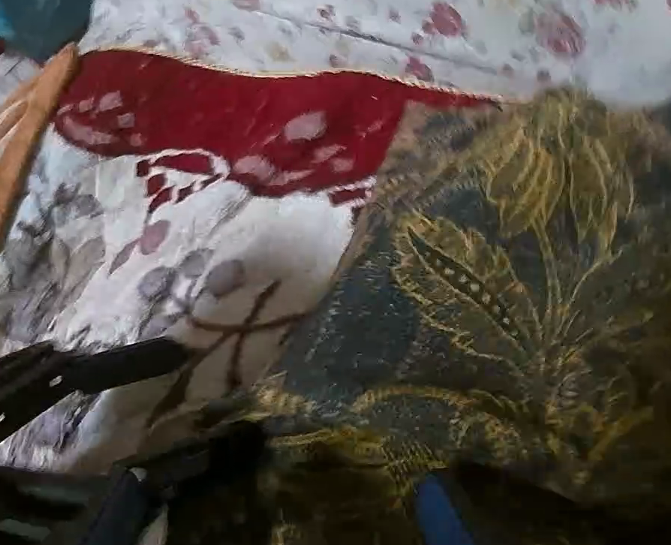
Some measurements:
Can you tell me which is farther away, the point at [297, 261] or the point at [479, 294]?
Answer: point at [297, 261]
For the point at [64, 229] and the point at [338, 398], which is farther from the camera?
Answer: point at [64, 229]
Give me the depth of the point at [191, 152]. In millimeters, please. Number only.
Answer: 399
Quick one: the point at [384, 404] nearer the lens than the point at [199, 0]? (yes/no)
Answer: Yes.
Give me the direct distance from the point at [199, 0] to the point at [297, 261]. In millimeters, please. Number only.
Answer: 349
